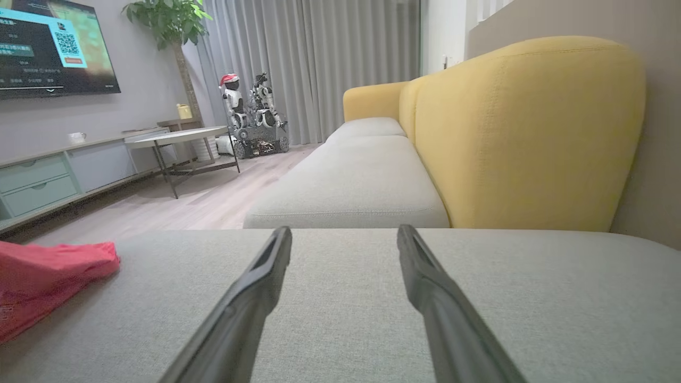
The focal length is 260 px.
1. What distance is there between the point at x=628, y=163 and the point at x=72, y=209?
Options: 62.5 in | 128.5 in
128.5 in
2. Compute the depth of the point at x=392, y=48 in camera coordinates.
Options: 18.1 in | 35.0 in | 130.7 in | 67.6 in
130.7 in
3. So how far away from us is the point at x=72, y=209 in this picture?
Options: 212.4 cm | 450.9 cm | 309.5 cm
212.4 cm
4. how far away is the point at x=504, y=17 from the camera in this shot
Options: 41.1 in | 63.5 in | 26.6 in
41.1 in
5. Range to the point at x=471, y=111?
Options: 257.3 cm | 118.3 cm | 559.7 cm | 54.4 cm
54.4 cm
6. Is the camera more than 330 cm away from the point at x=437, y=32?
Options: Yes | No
No
